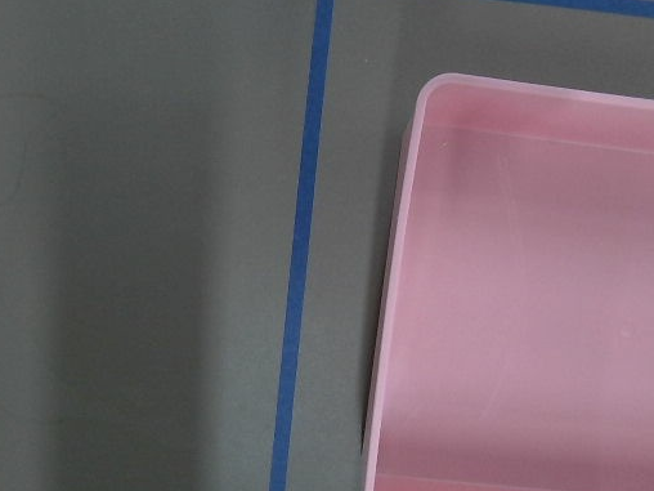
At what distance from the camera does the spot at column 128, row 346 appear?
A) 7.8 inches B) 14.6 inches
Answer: B) 14.6 inches
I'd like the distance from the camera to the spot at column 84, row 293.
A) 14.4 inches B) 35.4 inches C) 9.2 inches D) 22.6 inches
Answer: A) 14.4 inches
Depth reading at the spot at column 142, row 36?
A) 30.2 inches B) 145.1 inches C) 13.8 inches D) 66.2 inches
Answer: C) 13.8 inches
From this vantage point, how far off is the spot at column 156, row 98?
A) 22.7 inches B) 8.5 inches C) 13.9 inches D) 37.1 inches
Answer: C) 13.9 inches
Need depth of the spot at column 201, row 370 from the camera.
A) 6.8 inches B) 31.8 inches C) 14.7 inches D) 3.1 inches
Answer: C) 14.7 inches
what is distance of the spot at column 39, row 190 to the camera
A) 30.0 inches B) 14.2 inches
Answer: B) 14.2 inches
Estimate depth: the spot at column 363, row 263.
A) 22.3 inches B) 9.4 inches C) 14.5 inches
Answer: C) 14.5 inches
